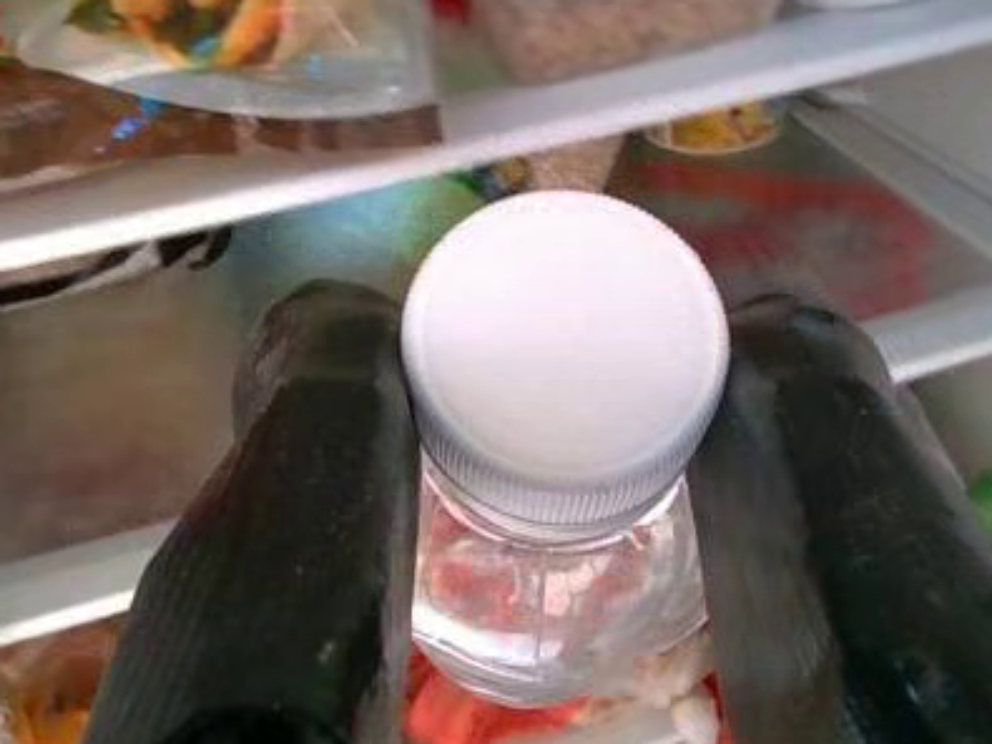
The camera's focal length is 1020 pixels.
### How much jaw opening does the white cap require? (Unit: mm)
27 millimetres

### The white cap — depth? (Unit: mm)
88 millimetres

